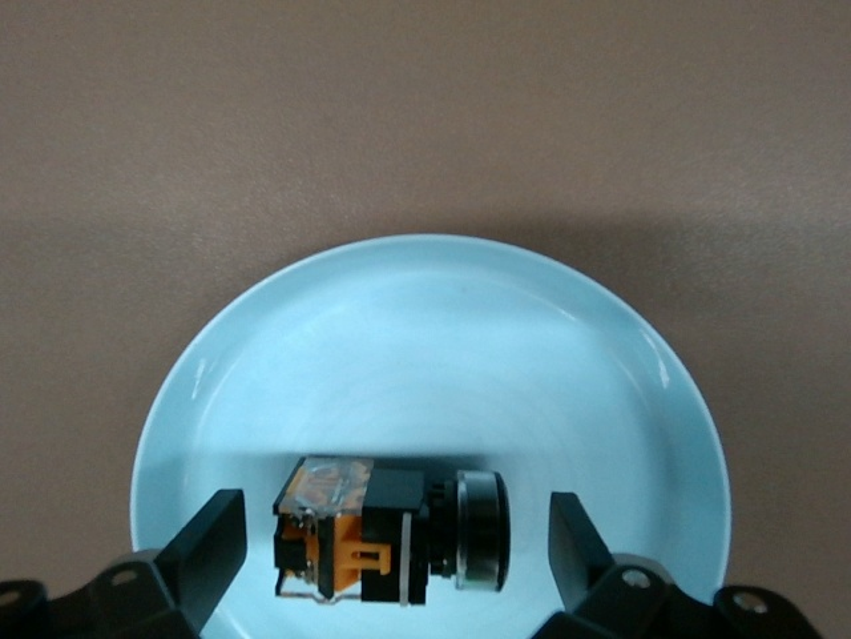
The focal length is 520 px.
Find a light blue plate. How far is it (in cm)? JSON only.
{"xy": [468, 352], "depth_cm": 16.1}
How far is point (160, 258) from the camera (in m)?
0.165
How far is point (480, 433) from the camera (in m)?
0.167
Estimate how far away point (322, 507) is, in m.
0.146
